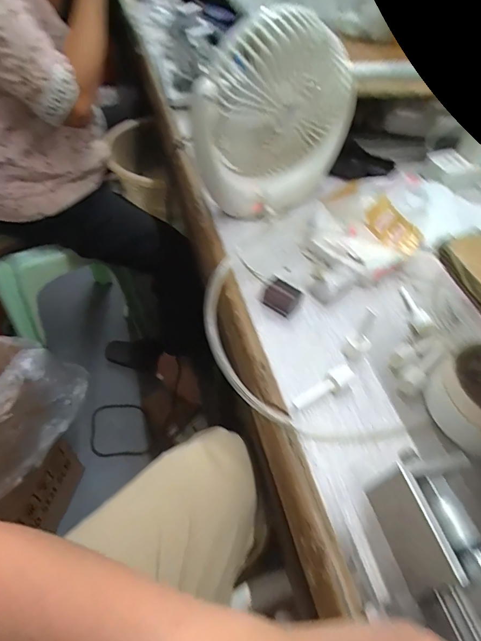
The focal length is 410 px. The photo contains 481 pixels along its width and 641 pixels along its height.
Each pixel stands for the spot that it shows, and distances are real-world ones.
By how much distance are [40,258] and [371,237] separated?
2.385 ft

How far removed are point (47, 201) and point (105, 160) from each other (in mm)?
163

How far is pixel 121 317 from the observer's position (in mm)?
1305

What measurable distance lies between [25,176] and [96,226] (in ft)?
0.49

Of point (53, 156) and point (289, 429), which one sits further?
point (53, 156)

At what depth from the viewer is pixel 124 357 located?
48.97 inches

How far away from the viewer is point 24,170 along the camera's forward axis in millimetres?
736

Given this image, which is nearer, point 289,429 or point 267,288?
point 289,429

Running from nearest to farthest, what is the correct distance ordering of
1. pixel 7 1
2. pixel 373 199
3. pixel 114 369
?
pixel 373 199 < pixel 7 1 < pixel 114 369

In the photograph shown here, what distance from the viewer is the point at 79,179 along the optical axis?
0.79 metres

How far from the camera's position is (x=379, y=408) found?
0.37 meters

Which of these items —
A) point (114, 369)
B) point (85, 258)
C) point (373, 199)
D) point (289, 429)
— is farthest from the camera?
point (114, 369)

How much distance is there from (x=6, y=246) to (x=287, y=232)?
2.146 feet

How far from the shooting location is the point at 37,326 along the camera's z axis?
3.285ft

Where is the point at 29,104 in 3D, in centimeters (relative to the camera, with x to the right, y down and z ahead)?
(-31.4, -32.1, 61.0)

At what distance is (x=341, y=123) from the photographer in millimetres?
511

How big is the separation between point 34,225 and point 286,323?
2.105ft

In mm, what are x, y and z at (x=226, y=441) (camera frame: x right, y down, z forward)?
(-14, 121, 406)

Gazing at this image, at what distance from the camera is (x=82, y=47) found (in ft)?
2.05

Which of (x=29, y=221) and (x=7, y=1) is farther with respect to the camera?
(x=29, y=221)

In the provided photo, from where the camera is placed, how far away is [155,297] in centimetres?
105.7

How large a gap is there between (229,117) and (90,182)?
482mm

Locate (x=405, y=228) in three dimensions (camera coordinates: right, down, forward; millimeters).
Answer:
(198, -110, 487)
